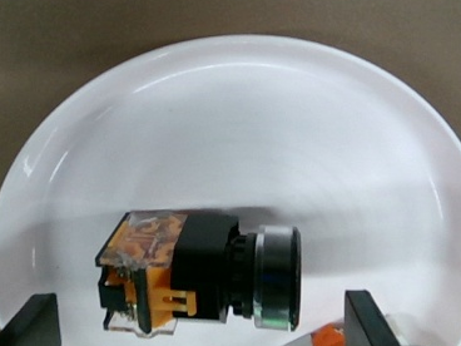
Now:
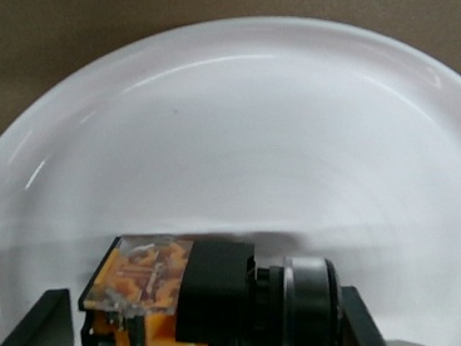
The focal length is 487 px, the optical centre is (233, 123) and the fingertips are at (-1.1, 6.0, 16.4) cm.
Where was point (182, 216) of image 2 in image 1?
[179, 194]
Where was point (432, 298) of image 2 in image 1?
[392, 260]
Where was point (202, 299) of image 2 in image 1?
[190, 257]
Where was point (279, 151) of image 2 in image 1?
[257, 140]
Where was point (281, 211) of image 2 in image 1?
[260, 190]
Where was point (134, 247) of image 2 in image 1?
[141, 220]
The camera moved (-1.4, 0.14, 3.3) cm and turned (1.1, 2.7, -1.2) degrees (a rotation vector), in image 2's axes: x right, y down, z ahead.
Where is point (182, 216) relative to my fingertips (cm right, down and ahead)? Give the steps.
Match in image 1: (179, 194)
Lens distortion: small
Without the rotation = (179, 194) rotated by (-1.1, -2.7, 1.2) degrees = (154, 203)
Parallax in x = 154 − 182 = -28 px
Pixels from centre = 154 − 233 = -79 px
Depth = (focal length × move right − pixels from centre × move ahead) / parallax = (487 × (-1.4) − (-79) × 3.3) / (-28) = (-681.8 − (-260.7)) / (-28) = -421.1 / (-28) = 15.0 cm
Right of the camera = (x − centre x) × depth / focal length = (182 − 233) × 15.0 / 487 = -1.6 cm
Down from the camera = (y − centre y) × depth / focal length = (216 − 123) × 15.0 / 487 = 2.9 cm
Offset = (right, down, depth) − fingertips = (-1.6, 2.9, 15.0) − (-1.1, 6.0, 16.4) = (-0.5, -3.1, -1.4) cm
Would the fingertips close on that exact spot? no
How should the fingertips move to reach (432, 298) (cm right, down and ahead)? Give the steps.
Match in image 1: (392, 260)
Lens distortion: small
Without the rotation = (392, 260) rotated by (-1.1, -2.7, 1.2) degrees = (365, 271)
Parallax in x = 365 − 432 = -67 px
Pixels from centre = 365 − 233 = 132 px
Depth = (focal length × move right − pixels from centre × move ahead) / parallax = (487 × (-1.4) − 132 × 3.3) / (-67) = (-681.8 − 435.6) / (-67) = -1117.4 / (-67) = 16.7 cm
Right of the camera = (x − centre x) × depth / focal length = (432 − 233) × 16.7 / 487 = 6.8 cm
Down from the camera = (y − centre y) × depth / focal length = (298 − 123) × 16.7 / 487 = 6.0 cm
Offset = (right, down, depth) − fingertips = (6.8, 6.0, 16.7) − (-1.1, 6.0, 16.4) = (7.9, 0.0, 0.3) cm
Would the fingertips close on that exact spot? no
